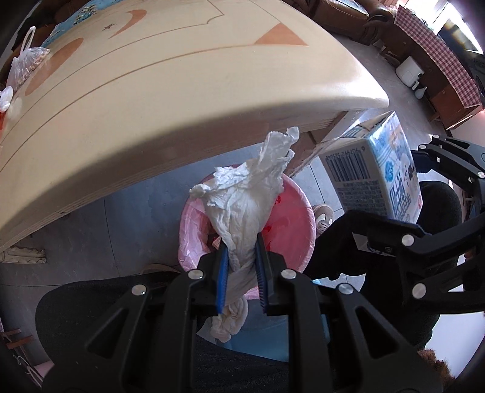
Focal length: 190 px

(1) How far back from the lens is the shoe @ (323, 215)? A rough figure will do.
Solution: 559 millimetres
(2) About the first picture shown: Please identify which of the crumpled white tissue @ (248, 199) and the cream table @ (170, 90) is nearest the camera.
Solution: the crumpled white tissue
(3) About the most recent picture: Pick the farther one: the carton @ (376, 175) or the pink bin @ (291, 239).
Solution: the pink bin
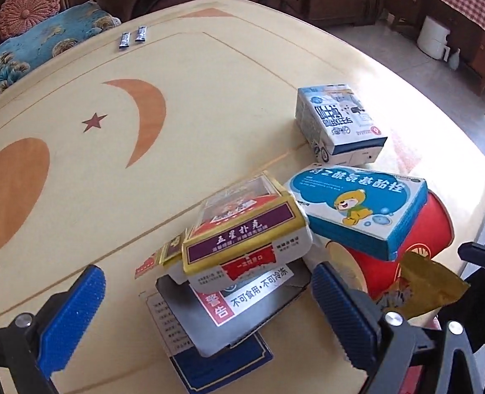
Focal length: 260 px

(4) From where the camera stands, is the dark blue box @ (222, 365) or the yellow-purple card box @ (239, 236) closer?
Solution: the yellow-purple card box
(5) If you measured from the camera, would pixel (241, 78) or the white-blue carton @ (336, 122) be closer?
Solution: the white-blue carton @ (336, 122)
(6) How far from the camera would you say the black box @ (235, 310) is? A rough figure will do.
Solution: 127 millimetres
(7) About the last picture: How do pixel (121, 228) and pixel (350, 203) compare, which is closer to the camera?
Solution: pixel (350, 203)
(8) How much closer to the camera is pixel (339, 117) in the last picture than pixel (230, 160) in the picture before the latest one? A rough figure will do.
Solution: 425 millimetres
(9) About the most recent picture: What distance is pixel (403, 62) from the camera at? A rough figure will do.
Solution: 1278 millimetres
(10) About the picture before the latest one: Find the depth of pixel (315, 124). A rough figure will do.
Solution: 278 millimetres
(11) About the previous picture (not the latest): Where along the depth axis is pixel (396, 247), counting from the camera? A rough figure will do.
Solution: 67 millimetres
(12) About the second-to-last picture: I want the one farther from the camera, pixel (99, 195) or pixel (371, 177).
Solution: pixel (99, 195)
